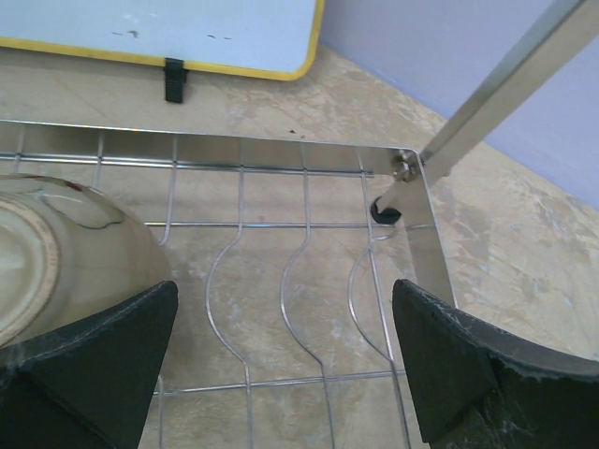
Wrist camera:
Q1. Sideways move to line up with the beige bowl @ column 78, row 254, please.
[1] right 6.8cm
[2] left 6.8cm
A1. [2]

